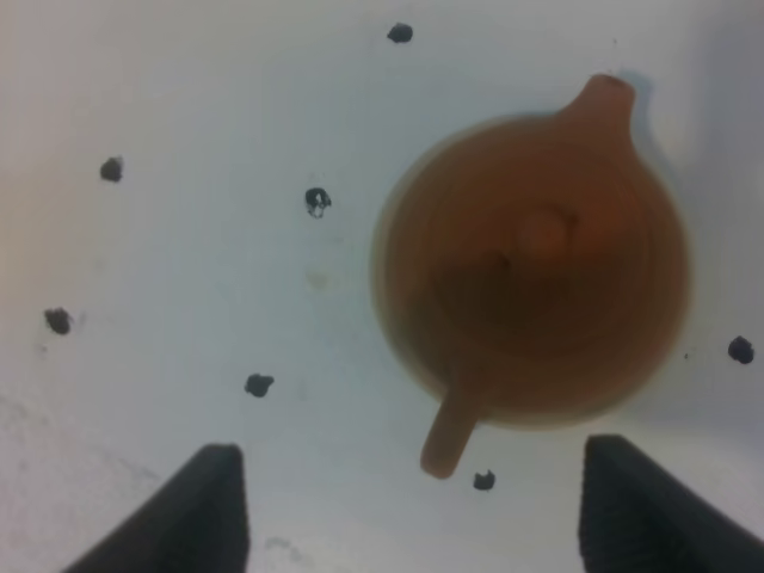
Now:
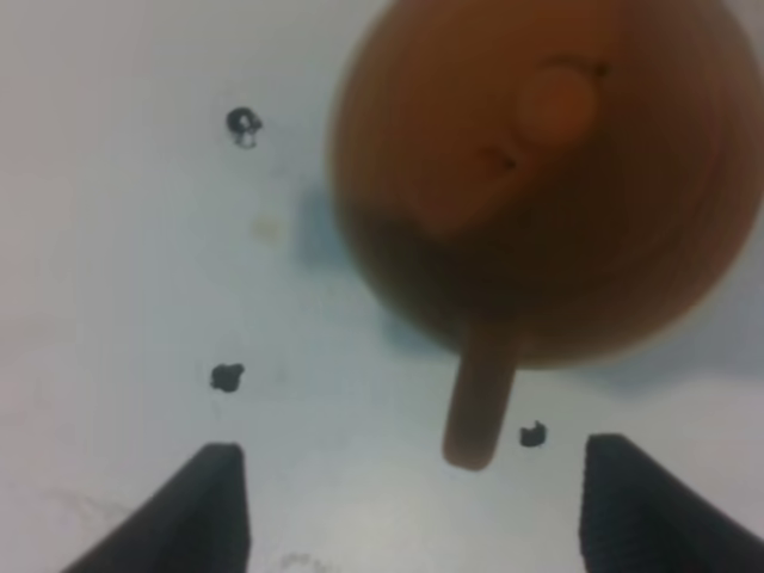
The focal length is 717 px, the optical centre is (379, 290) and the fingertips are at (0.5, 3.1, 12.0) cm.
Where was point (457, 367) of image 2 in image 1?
[444, 398]
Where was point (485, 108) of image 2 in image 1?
[498, 227]
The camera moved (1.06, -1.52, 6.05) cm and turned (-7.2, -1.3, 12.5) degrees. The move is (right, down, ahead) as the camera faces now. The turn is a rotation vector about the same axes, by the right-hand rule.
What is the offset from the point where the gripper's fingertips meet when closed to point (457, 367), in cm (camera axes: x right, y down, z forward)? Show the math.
Match in image 1: (444, 398)
Lens distortion: small
With the camera's turn undone = (444, 398) rotated by (7.2, 1.3, -12.5) degrees = (472, 290)
Disparity in y = 290 - 367 = -77 px
Pixels from centre = 290 - 290 = 0 px
Depth = (focal length * move down - pixels from centre * move ahead) / disparity = (717 * (-1.52) - 0 * 6.05) / (-77) = (-1089.84 - 0) / (-77) = -1089.84 / (-77) = 14.2 cm
Right of the camera = (x - centre x) * depth / focal length = (457 - 379) * 14.2 / 717 = 1.5 cm
Down from the camera = (y - centre y) * depth / focal length = (367 - 290) * 14.2 / 717 = 1.5 cm
Offset = (right, down, depth) - fingertips = (1.5, 1.5, 14.2) - (0.5, 3.1, 12.0) = (1.0, -1.6, 2.2) cm
Between the fingers? no
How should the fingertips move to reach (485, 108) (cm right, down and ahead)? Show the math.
Match in image 1: (498, 227)
Lens distortion: small
With the camera's turn undone = (498, 227) rotated by (7.2, 1.3, -12.5) degrees = (491, 108)
Disparity in x = 491 - 485 = 6 px, too small to triangulate
Depth by eye ≈ 12.6 cm
Right of the camera = (x - centre x) * depth / focal length = (485 - 379) * 12.6 / 717 = 1.9 cm
Down from the camera = (y - centre y) * depth / focal length = (108 - 290) * 12.6 / 717 = -3.2 cm
Offset = (right, down, depth) - fingertips = (1.9, -3.2, 12.6) - (0.5, 3.1, 12.0) = (1.4, -6.3, 0.6) cm
Between the fingers? no
